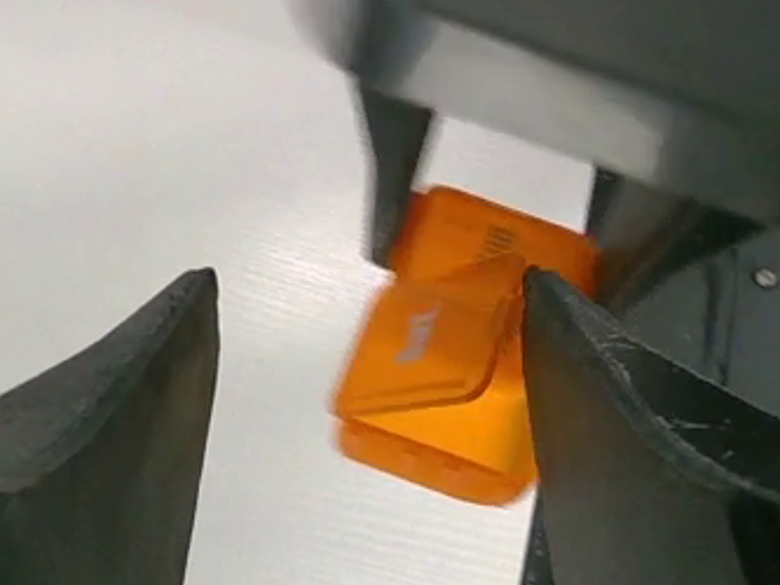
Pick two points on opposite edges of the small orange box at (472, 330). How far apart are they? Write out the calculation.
Actual size ≈ 5.9 cm
Opposite edges: (419, 483), (514, 212)
Size in the image = √((514 − 419)² + (483 − 212)²) = 287 px
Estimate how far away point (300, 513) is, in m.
0.42
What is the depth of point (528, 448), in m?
0.17
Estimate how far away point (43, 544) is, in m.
0.08
